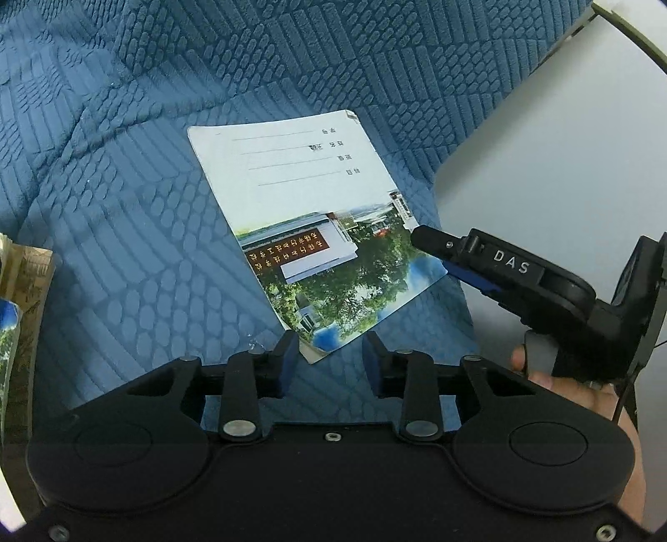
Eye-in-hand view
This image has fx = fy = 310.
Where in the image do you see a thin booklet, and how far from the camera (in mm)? column 309, row 234, 216 millimeters
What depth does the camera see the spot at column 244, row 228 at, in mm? Roughly 192 millimeters from the viewpoint.
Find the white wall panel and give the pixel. column 563, row 146
